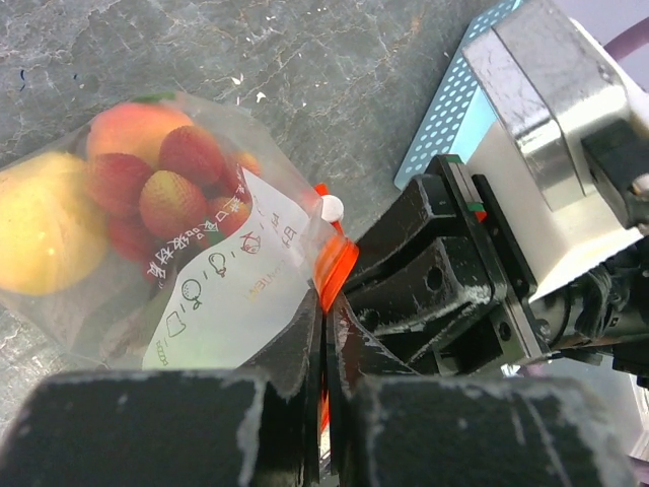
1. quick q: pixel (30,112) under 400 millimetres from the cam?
Yes.
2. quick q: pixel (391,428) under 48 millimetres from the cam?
Yes.
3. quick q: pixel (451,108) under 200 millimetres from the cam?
No.
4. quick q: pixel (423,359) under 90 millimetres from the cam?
No.
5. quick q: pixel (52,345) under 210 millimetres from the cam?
No.
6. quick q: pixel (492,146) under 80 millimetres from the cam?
No.
